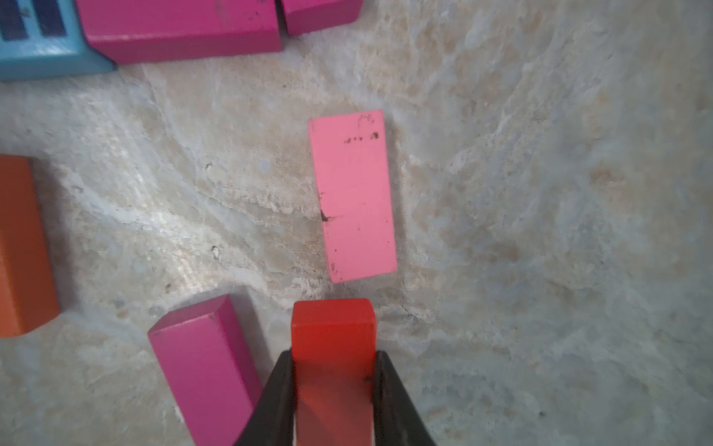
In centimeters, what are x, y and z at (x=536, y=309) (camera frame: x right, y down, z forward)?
(10.7, 4.4, 13.6)

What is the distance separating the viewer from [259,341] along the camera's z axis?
11.6 cm

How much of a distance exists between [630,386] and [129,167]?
0.290 m

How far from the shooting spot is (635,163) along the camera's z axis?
130 mm

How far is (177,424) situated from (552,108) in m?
0.227

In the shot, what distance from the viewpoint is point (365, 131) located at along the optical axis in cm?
9.6

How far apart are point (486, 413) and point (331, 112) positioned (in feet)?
0.569

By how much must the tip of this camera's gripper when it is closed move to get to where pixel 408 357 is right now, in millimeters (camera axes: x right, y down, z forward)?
(34, 15, 35)

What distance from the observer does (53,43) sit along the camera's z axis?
7.9 centimetres

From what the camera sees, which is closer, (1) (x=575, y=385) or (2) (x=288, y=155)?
(2) (x=288, y=155)

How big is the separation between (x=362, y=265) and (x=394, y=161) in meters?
0.046

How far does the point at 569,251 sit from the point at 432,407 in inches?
4.26

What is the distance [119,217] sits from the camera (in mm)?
100

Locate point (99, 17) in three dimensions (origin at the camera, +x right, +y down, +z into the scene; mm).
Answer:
(-77, -61, 79)

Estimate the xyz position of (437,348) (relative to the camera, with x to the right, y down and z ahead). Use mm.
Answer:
(51, 62, 131)

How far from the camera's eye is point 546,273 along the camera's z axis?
0.437 ft

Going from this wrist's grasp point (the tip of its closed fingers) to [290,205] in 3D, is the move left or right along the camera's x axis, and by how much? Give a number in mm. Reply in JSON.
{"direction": "left", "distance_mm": 23}

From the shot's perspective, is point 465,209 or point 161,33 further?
point 465,209

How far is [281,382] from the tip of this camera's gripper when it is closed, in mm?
28

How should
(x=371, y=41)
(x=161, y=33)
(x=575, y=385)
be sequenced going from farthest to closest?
(x=575, y=385) → (x=371, y=41) → (x=161, y=33)

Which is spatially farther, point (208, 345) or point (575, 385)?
point (575, 385)

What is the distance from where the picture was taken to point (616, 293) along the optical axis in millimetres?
141

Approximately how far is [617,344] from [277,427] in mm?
199

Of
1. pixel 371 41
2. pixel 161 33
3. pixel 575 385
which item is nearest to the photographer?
pixel 161 33

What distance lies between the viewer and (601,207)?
132mm

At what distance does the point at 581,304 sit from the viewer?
0.458 ft

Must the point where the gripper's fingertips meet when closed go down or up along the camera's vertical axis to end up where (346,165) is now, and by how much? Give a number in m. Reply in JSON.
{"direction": "up", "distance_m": 0.071}
